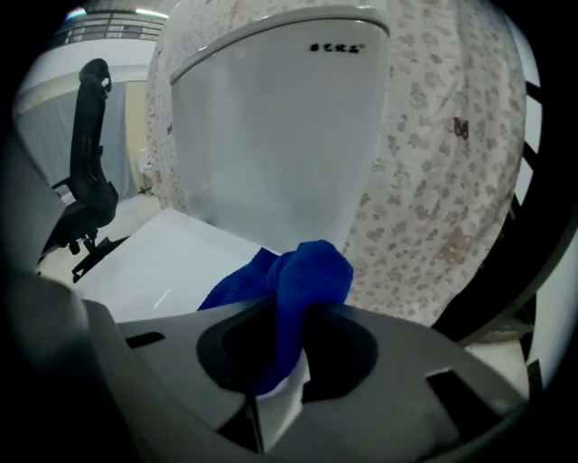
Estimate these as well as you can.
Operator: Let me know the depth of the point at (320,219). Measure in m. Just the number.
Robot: 0.156
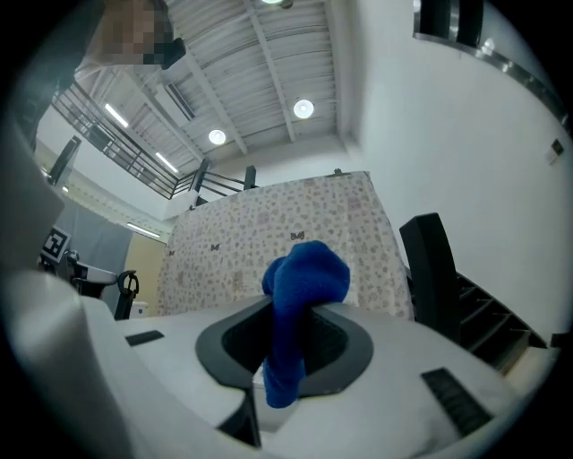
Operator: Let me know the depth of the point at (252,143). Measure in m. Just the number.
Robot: 3.935
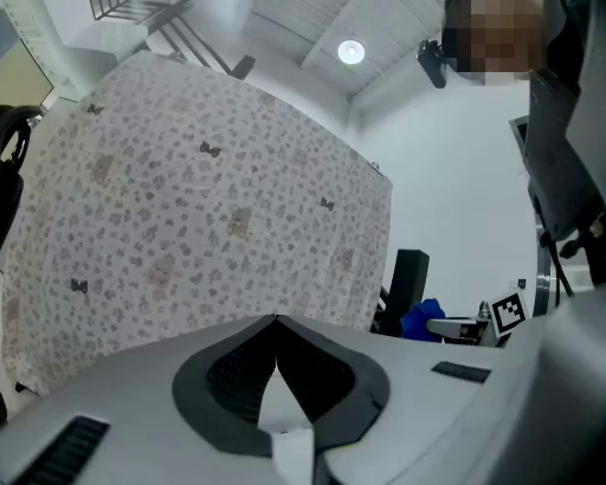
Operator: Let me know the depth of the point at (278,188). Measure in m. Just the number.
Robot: 0.728
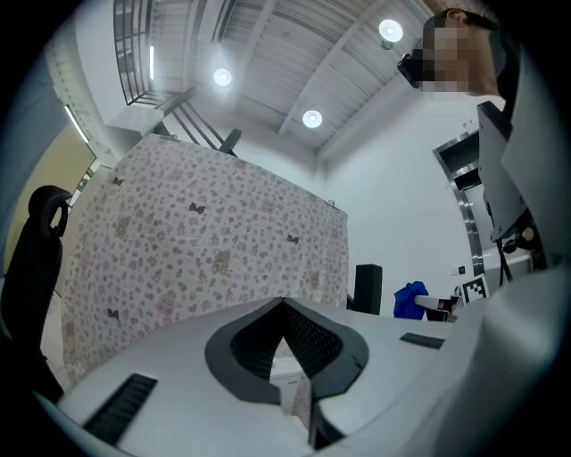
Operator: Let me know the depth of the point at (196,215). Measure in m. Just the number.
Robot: 0.609
